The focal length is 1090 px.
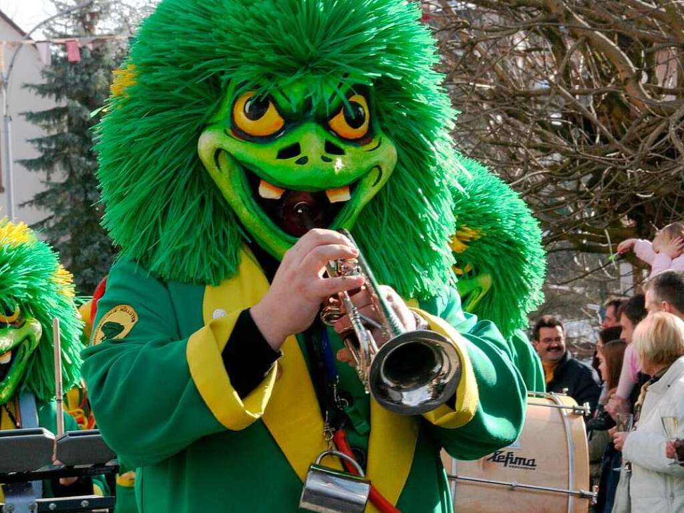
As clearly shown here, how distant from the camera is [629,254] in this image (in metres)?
9.16

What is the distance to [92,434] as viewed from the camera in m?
4.36

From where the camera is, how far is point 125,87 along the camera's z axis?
249 cm

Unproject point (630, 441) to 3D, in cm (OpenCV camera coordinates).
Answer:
(119, 76, 450)

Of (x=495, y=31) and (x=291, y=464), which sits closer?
(x=291, y=464)

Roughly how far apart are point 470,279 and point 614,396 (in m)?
1.44

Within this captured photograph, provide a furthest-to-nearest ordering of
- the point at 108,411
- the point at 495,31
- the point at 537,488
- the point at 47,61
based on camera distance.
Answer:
the point at 47,61, the point at 495,31, the point at 537,488, the point at 108,411

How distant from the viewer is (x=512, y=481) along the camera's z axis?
4707mm

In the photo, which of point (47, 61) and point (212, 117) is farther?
point (47, 61)

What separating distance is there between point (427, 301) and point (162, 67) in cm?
79

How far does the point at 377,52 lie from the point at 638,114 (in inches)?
241

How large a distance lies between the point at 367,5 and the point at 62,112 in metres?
20.5

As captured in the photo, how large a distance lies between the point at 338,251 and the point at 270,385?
309 mm

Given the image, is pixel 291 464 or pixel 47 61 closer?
pixel 291 464

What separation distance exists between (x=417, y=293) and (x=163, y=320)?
1.87 ft

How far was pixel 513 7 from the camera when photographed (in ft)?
26.9

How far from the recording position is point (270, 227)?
2404 mm

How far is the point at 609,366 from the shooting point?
627 centimetres

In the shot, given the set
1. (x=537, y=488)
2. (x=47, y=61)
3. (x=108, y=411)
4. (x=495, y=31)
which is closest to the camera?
(x=108, y=411)

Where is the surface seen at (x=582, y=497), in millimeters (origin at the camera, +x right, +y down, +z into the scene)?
(1026, 1027, 4641)

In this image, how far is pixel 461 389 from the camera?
2188 mm

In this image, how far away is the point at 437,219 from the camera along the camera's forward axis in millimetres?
2498

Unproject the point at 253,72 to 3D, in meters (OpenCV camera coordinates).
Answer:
(-0.19, -0.40, 2.38)
